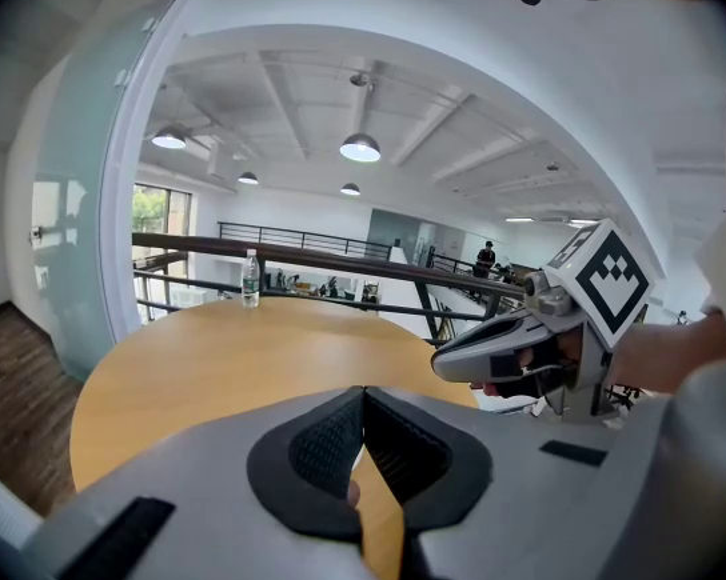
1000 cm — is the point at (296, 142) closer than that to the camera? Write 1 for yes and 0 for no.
1
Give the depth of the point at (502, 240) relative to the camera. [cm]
approximately 650.2 cm
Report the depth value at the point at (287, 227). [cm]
approximately 557.1 cm
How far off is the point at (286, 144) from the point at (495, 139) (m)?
approximately 4.994 m
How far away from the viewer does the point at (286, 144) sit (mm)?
approximately 4460 mm
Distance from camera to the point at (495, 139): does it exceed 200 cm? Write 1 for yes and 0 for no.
1
